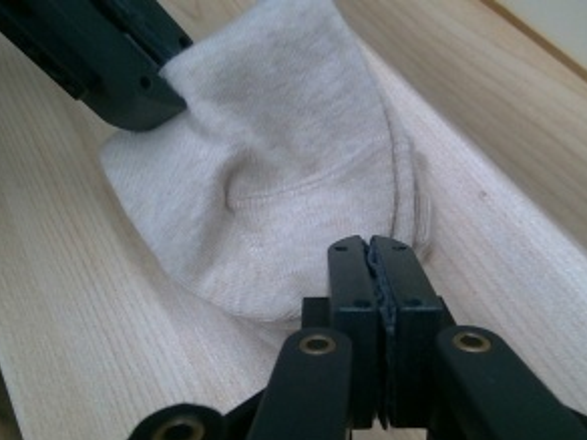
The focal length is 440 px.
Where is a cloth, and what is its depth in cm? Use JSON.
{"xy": [274, 173], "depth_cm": 11.1}
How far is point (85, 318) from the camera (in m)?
0.14
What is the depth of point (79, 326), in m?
0.14
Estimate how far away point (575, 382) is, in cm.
11.5
